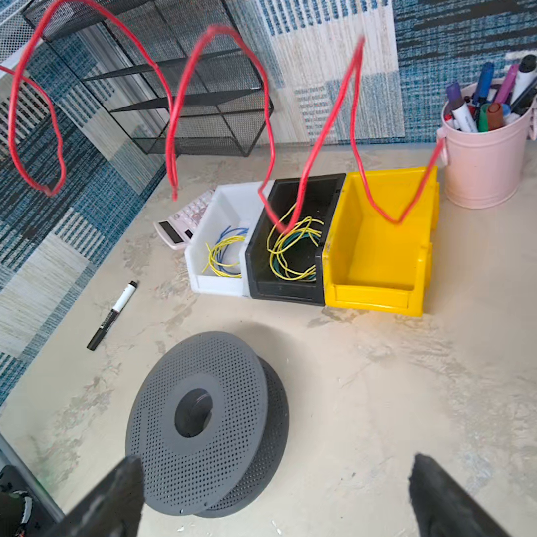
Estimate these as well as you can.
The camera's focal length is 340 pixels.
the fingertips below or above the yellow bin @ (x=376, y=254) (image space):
below
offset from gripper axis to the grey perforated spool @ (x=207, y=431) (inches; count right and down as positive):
-3.0, 8.7
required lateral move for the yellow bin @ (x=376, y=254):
right
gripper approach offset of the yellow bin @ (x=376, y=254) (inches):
15.5
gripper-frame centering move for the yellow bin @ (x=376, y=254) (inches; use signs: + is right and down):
5.9, 3.5
